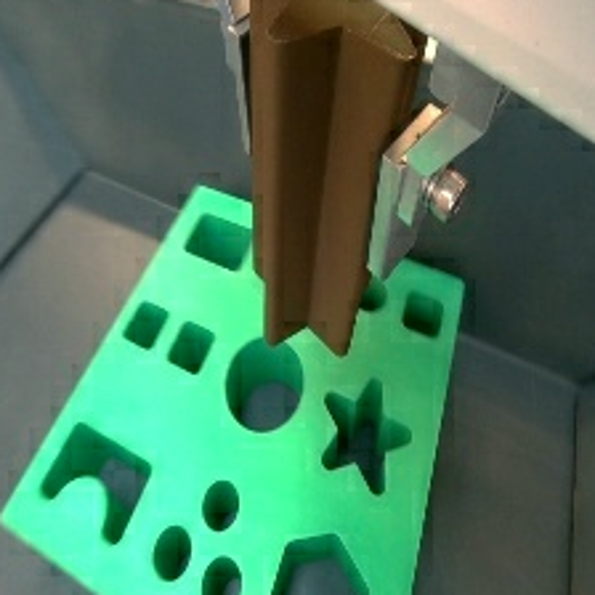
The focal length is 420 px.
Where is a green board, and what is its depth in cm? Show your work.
Pixel: (195, 463)
Edge pixels: (87, 372), (426, 495)
Size in pixels = √((426 − 87)² + (495 − 372)²) = 361 px
Actual size ≈ 23.1 cm
Depth = focal length × actual size ÷ size in pixels = 420 × 23.1 ÷ 361 = 26.9 cm
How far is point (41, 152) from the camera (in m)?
0.44
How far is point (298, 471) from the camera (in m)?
0.25
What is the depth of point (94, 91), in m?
0.40
